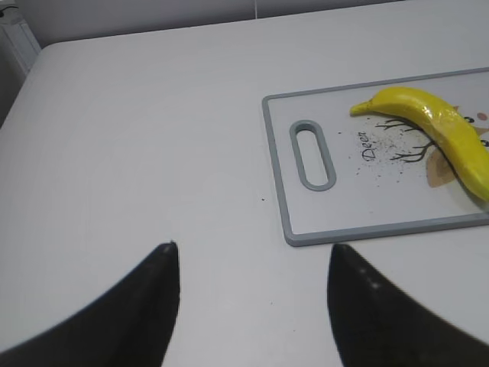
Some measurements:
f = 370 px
Prompt: What's the approach distance from the fingertips to the banana seen at <435, 134>?
Response: approx. 30.9 cm

Prompt: Relative to the gripper, is the banana seen at <435, 134> on the left? Answer yes or no.
Response: no

